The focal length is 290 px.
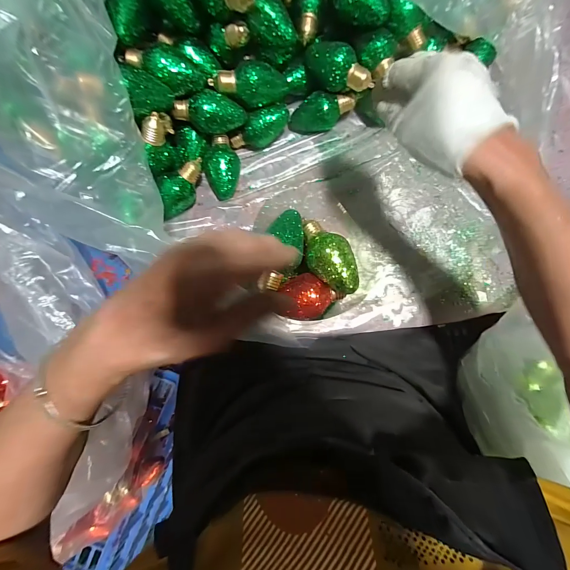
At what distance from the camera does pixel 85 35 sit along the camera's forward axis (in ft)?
0.860

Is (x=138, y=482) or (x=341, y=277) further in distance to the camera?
(x=138, y=482)

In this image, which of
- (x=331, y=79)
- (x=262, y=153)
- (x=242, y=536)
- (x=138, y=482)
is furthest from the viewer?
(x=138, y=482)

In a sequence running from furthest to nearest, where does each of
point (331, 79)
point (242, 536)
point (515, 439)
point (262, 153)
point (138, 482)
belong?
1. point (138, 482)
2. point (262, 153)
3. point (331, 79)
4. point (515, 439)
5. point (242, 536)

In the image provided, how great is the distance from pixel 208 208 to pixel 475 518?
43.0 cm

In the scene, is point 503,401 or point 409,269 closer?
point 503,401

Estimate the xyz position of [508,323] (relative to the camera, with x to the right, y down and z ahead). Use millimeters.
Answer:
(265, 46, 338)

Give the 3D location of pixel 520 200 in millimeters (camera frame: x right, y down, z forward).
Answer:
(167, -60, 203)

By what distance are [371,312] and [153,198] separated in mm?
330

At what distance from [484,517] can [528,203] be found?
7.81 inches

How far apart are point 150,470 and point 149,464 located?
0.038 ft

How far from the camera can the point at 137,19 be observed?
13.58 inches

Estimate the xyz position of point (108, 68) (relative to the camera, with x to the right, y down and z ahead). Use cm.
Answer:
(-17.0, -20.8, 27.5)

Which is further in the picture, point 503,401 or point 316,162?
point 316,162

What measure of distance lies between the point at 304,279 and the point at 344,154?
23.9 centimetres

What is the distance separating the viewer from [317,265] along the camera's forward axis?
31.7cm

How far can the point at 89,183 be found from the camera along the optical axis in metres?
0.310

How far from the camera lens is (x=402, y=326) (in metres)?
0.406

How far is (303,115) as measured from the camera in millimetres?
421

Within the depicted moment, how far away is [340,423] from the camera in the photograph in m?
0.240

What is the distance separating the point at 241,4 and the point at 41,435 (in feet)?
1.439

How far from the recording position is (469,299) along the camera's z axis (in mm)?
396

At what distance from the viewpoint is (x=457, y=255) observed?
0.410m
